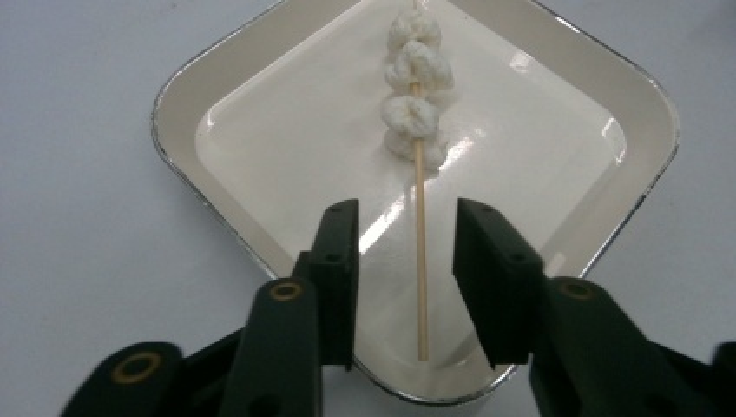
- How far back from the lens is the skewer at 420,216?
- 5.1 in.
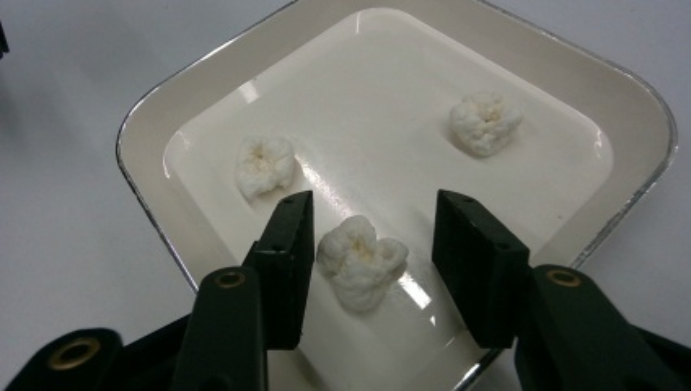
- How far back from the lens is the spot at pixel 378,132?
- 5.5 in.
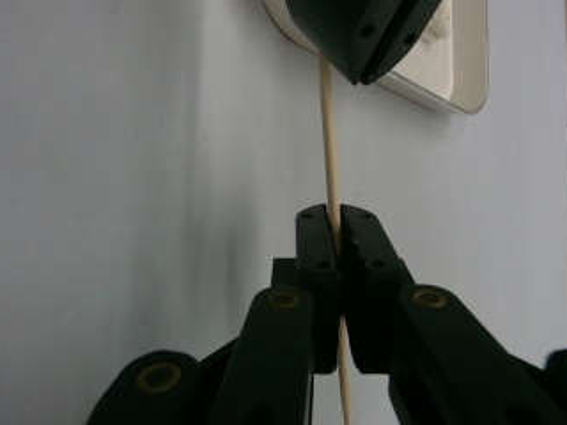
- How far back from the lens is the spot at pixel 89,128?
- 3.8 in.
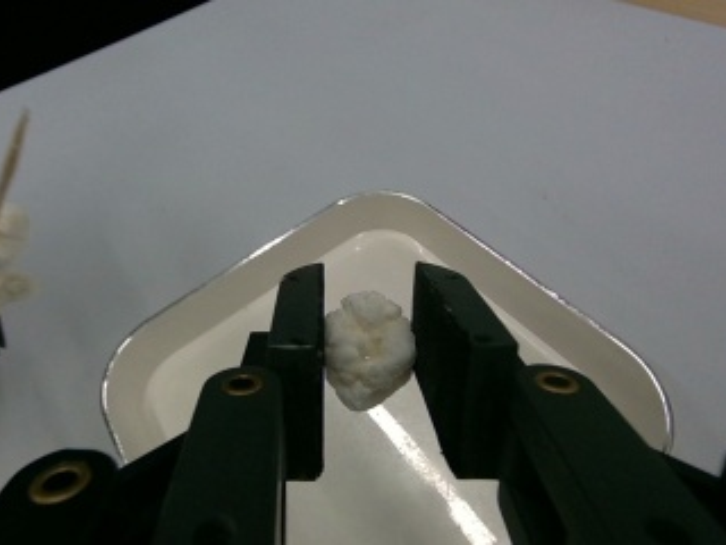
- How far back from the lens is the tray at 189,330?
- 7.9 in.
